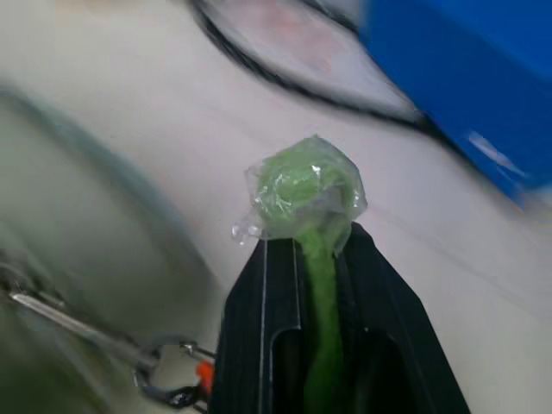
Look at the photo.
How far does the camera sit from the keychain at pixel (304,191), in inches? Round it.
3 inches.
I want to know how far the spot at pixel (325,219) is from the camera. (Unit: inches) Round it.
3 inches.
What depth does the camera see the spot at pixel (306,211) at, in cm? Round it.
8 centimeters.
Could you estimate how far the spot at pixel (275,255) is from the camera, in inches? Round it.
3 inches.
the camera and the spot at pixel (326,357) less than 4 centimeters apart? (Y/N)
N.
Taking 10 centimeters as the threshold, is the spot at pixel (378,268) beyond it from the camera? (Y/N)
N.
